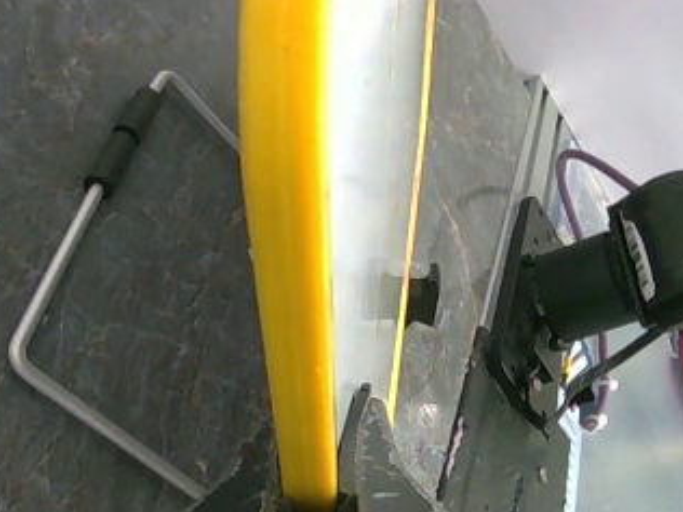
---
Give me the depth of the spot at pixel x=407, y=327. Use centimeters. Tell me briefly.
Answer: The depth is 43.0 cm.
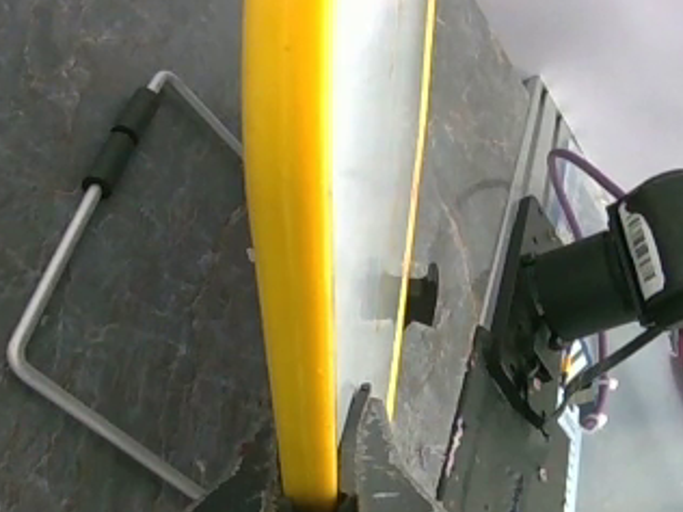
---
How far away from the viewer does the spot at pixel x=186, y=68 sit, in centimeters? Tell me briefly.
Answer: Close to 36.0 cm.
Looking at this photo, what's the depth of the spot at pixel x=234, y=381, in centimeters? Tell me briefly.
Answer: Its depth is about 31.3 cm.
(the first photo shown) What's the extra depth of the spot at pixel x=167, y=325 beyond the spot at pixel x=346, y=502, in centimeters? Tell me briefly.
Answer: The spot at pixel x=167, y=325 is 19.5 cm farther back.
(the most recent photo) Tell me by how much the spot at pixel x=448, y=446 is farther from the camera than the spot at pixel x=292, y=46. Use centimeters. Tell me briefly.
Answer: Just about 36.1 cm.
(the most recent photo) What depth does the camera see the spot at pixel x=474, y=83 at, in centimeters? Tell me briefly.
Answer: Estimated at 65.8 cm.
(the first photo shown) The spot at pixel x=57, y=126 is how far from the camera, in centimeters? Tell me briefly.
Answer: 28.6 cm, roughly.
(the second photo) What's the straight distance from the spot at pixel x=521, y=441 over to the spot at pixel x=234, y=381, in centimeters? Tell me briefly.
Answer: About 24.1 cm apart.
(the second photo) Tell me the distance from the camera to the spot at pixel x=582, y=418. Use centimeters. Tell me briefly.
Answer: Roughly 58.5 cm from the viewpoint.
